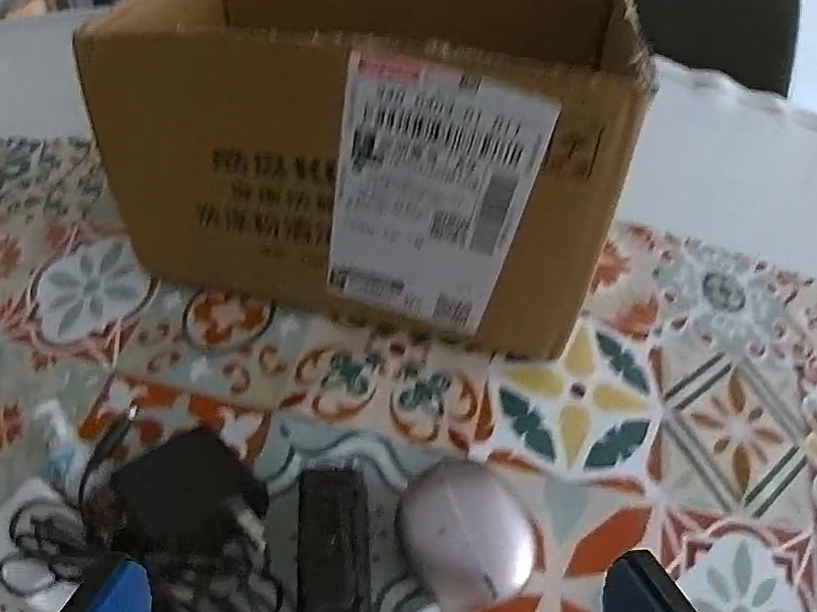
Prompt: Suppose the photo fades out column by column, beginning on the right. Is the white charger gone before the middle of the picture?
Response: no

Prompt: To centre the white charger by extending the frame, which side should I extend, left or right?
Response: left

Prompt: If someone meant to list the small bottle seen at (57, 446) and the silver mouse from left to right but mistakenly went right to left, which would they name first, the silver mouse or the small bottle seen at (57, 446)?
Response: the silver mouse

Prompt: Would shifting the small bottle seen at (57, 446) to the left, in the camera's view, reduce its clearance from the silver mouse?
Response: no

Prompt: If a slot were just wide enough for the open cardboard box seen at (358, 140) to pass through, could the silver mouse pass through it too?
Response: yes

